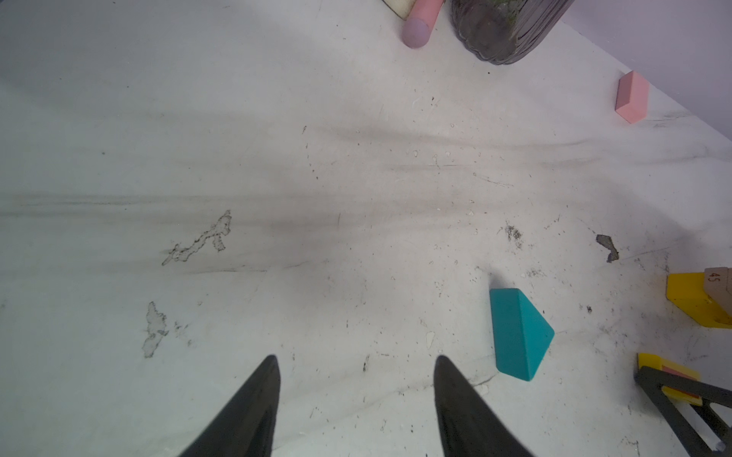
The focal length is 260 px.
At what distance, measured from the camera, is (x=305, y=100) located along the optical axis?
0.691ft

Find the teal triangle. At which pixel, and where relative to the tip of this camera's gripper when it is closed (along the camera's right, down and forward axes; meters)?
(515, 336), offset (0.114, 0.025, 0.094)

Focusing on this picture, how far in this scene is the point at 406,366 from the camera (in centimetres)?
18.3

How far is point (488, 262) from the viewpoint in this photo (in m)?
0.222

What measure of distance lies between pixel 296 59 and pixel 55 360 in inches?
9.39

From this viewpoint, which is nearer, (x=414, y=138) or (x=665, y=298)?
(x=414, y=138)

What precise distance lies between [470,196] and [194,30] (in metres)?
0.259

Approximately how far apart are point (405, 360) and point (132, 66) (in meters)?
0.272

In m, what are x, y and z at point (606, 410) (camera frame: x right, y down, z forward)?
(0.212, 0.148, 0.220)

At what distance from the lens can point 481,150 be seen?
0.820ft

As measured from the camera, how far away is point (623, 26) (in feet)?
1.134

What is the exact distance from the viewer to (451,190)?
0.229m

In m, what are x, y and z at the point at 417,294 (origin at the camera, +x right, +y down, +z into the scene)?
(0.044, 0.050, 0.197)

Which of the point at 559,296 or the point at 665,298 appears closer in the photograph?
the point at 559,296

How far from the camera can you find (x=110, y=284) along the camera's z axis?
5.83 inches

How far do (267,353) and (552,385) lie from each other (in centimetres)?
22.7

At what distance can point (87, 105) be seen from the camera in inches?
6.56

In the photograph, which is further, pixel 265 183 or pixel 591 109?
pixel 591 109
